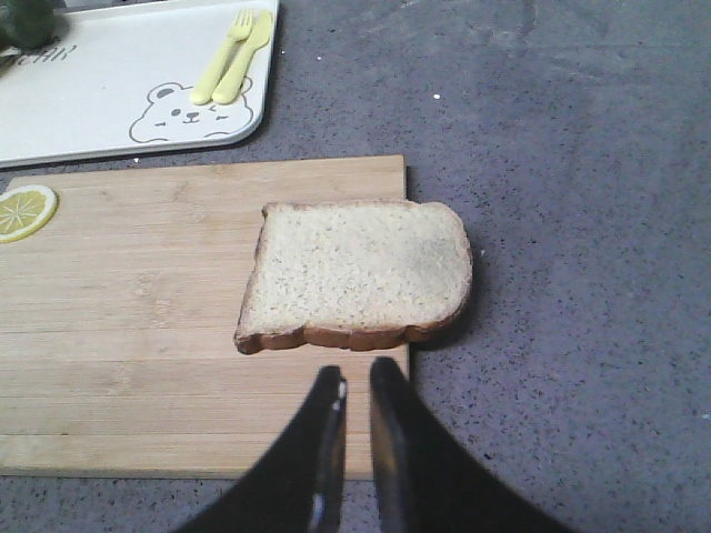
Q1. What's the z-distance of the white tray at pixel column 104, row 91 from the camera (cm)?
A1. 55.2

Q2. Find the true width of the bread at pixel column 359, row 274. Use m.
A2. 0.136

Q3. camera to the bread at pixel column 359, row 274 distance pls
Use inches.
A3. 13.2

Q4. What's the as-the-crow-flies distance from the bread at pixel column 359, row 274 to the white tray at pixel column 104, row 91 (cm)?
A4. 37.6

